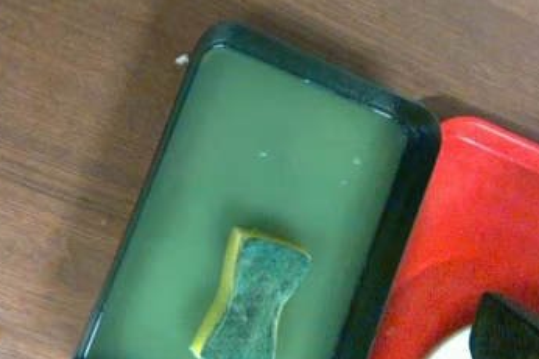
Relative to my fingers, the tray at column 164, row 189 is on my left.
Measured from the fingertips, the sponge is 0.26 m away.
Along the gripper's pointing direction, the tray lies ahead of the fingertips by 0.24 m.
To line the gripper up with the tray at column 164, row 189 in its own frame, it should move 0.04 m left and 0.11 m down.
